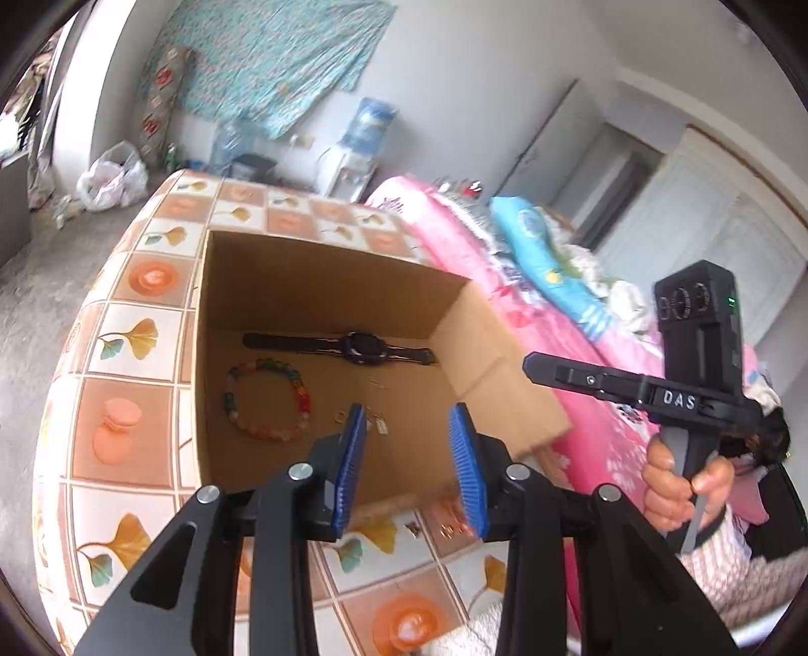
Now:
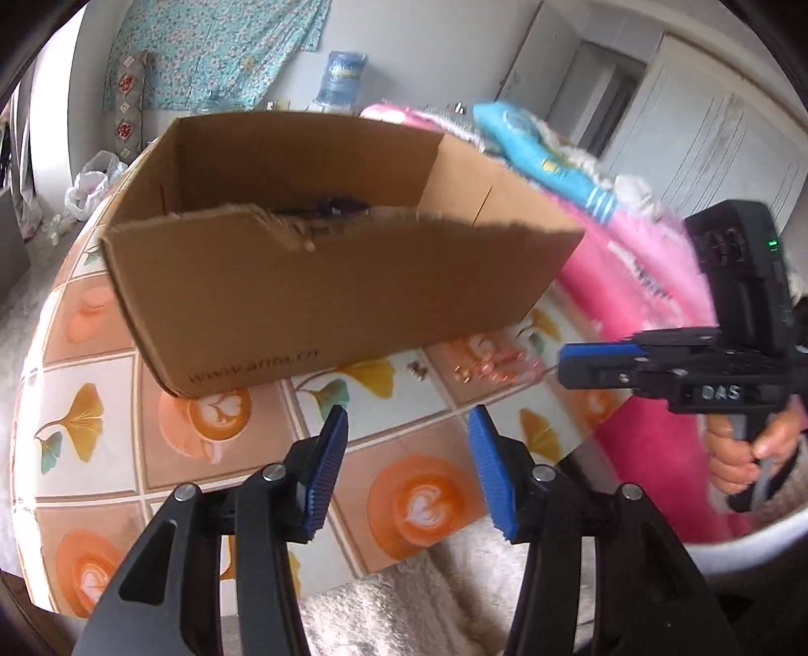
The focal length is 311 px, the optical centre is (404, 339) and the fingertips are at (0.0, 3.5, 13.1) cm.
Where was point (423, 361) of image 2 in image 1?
[418, 521]
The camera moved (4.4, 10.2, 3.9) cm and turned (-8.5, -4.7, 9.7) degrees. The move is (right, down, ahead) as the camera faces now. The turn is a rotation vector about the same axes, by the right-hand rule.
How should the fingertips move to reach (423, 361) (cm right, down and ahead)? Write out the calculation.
Match in image 1: (418, 521)
Lens distortion: too large to triangulate
Depth ≈ 22.3 cm
Right of the camera = (x - centre x) · depth / focal length = (423 - 404) · 22.3 / 311 = 1.4 cm
Down from the camera = (y - centre y) · depth / focal length = (361 - 339) · 22.3 / 311 = 1.6 cm
Offset = (right, down, depth) - fingertips = (1.4, 1.6, 22.3) - (0.0, 3.5, 13.1) = (1.4, -1.9, 9.2) cm
Is that point where the fingertips would close? no
